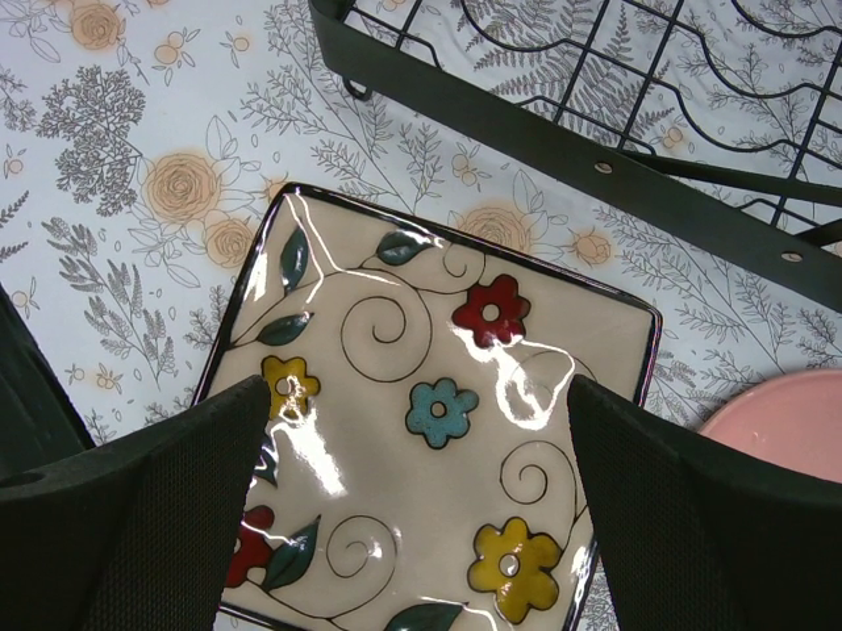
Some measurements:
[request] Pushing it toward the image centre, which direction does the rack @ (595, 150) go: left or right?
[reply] Left
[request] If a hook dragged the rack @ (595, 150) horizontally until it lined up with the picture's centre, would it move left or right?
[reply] Left
